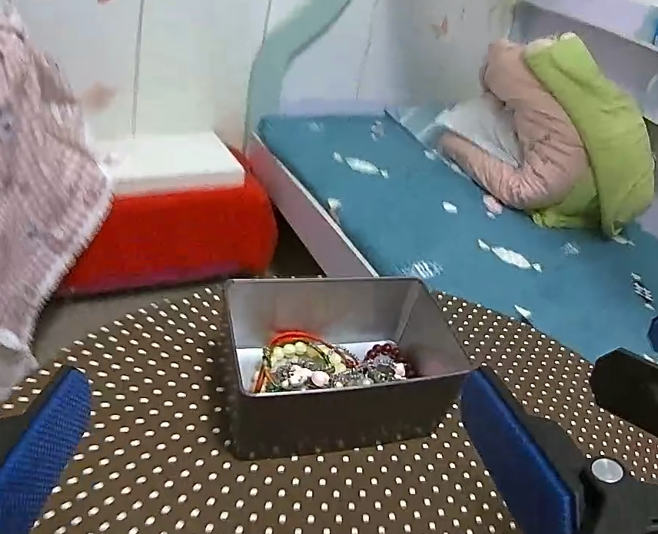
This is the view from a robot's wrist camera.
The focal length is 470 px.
Prompt: I want to know how far the surface at (150,327) is from the camera. Answer in inches. A rough figure will do. Leave out the unit.
Response: 13

Prompt: Please report the distance between the lens and the surface at (38,112). Answer in inches. A rough figure will do. Leave out the unit.
Response: 35

Prompt: Work out which of the surface at (460,379) and the surface at (517,305) is closer to the camera.
Response: surface at (460,379)

